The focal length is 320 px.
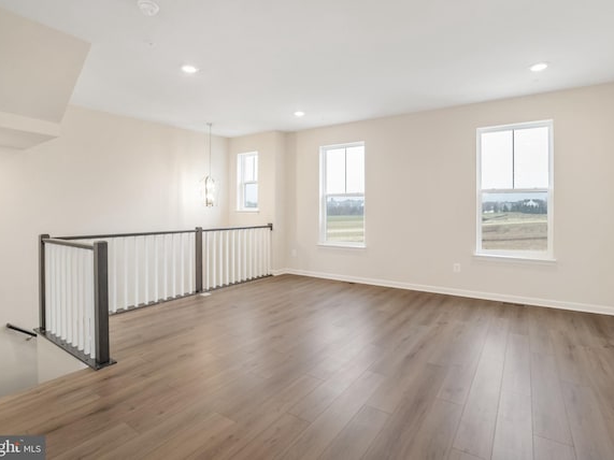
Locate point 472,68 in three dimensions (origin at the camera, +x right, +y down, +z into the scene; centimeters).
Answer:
(178, -174, 338)

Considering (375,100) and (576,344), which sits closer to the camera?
(576,344)

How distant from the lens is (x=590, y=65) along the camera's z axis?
3.24 metres

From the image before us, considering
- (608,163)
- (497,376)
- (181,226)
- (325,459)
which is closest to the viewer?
(325,459)

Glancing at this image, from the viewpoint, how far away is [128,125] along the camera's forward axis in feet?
17.5

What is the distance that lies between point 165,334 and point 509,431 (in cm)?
297

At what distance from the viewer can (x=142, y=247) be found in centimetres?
566

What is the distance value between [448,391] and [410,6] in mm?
2819

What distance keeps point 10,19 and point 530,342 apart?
5.23 m

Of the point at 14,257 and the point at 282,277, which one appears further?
the point at 282,277

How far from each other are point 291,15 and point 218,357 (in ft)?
9.40

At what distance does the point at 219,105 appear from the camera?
476cm

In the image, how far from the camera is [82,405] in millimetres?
2075

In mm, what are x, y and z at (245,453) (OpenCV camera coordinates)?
(-311, 1138, 1639)

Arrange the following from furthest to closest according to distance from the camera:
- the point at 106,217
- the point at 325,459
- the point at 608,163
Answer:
the point at 106,217 > the point at 608,163 > the point at 325,459

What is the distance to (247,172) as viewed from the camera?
6.94 meters

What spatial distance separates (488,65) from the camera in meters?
3.30

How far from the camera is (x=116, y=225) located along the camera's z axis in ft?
17.3

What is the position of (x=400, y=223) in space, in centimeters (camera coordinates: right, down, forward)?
(152, -11, 513)

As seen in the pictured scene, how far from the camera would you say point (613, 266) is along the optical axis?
12.1 feet

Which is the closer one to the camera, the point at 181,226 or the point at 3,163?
the point at 3,163

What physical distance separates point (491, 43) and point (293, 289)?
3.96 meters

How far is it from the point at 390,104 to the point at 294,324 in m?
3.34
